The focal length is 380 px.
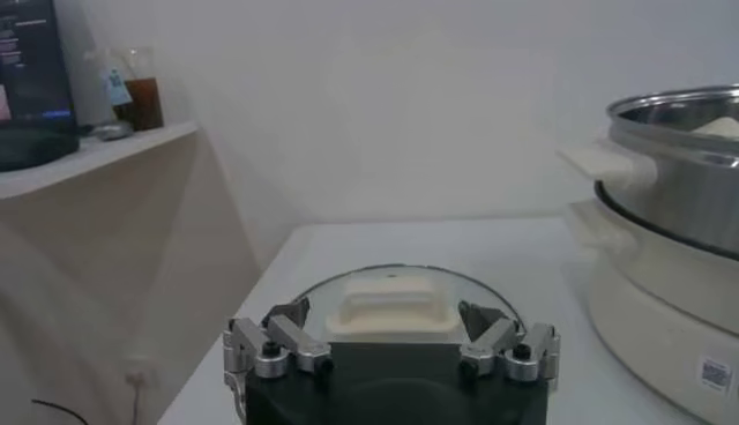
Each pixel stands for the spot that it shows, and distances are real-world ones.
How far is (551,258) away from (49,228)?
987 millimetres

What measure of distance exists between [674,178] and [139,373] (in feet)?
3.746

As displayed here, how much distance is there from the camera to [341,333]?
14.76 inches

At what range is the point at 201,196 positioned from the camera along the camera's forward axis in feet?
2.379

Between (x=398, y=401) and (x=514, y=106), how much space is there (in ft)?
1.813

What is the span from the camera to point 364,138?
0.636 meters

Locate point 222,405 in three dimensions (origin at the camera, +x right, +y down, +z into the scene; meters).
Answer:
(-0.142, 0.182, 0.359)

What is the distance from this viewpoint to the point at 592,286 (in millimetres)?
397

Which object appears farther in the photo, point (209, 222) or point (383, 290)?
point (209, 222)

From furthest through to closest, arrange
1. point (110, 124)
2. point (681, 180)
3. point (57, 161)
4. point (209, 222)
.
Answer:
1. point (209, 222)
2. point (110, 124)
3. point (57, 161)
4. point (681, 180)

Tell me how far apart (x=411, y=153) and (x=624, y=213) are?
0.370 m

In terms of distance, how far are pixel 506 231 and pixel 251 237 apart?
471mm

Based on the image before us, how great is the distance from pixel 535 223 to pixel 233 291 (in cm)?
60.6

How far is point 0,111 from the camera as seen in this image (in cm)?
66.7

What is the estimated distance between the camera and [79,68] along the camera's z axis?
0.669 meters

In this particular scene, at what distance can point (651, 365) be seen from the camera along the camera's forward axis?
30.7 cm

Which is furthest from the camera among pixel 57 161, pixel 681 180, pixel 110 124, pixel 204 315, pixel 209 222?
pixel 204 315

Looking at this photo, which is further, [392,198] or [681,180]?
[392,198]

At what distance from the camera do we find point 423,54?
57.6 centimetres

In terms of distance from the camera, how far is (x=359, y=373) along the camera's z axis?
141 millimetres

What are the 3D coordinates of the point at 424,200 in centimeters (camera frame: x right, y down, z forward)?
(9.1, -2.4, 65.7)

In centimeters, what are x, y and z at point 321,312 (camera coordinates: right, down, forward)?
(-5.9, 11.6, 45.0)
